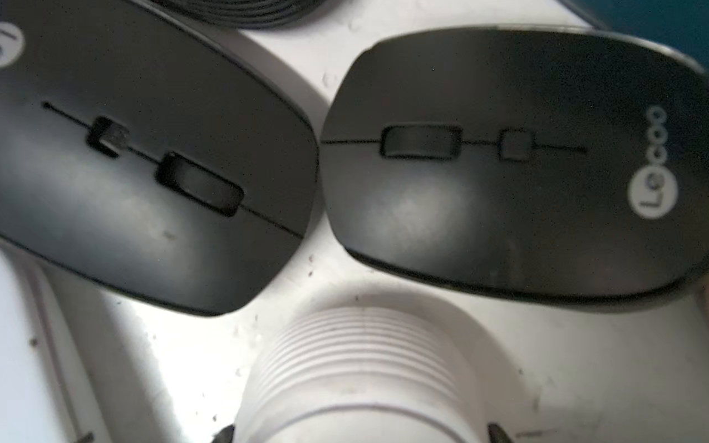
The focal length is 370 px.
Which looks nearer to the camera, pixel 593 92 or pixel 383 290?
pixel 593 92

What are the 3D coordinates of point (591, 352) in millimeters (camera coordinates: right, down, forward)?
(63, 32, 98)

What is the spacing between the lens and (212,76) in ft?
0.276

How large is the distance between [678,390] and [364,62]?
0.114m

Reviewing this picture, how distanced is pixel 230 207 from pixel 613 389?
0.106m

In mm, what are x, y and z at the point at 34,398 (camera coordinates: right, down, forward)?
(-68, 35, 80)

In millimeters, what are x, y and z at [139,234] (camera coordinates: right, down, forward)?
(-45, 3, 79)

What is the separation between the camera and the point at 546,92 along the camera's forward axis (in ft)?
0.254

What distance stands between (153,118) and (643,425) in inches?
5.43

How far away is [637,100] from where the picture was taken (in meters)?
0.074

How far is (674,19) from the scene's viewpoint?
8.4 cm

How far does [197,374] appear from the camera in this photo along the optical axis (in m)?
0.099

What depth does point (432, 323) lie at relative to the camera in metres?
0.099

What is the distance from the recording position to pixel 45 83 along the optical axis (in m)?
0.076

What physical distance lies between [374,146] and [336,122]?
0.012 meters

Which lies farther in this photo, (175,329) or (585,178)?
(175,329)

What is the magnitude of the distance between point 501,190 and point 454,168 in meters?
0.010

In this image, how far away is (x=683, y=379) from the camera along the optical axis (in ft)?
0.317

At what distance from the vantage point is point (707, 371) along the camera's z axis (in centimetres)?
9.7

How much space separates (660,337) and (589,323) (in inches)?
0.76
